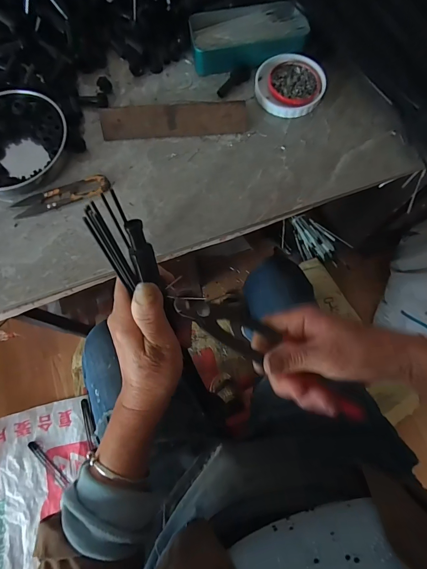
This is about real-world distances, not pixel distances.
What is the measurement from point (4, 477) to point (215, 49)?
128.7cm

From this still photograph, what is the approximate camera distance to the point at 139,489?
28.1cm

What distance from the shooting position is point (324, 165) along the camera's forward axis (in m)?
0.40

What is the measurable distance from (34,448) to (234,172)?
1.11 meters

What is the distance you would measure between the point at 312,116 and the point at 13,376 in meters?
1.19

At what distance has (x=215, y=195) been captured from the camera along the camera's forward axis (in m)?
0.39

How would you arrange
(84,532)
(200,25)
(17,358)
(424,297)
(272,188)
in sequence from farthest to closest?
(17,358)
(424,297)
(200,25)
(272,188)
(84,532)

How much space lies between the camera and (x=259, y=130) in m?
0.42

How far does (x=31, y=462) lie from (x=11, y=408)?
20.3cm

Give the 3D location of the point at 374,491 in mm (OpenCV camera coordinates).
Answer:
(127, 162, 263)

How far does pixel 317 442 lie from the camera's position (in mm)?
439

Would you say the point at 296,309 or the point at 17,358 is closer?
the point at 296,309

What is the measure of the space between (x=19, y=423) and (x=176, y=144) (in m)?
1.06

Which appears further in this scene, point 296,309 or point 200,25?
point 200,25

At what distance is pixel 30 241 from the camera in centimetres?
38.3

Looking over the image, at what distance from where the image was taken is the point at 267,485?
37.6 cm

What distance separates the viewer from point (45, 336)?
1.13m

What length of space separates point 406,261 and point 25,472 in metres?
1.35

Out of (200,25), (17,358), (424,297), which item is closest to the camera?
(200,25)

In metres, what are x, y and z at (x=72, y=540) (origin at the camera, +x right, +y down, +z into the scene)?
(-0.107, 0.194, 0.251)

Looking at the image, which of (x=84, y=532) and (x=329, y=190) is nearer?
(x=84, y=532)

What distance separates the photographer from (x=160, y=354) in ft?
0.86

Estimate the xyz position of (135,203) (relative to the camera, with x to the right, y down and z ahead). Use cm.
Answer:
(-9.5, -9.9, 39.6)
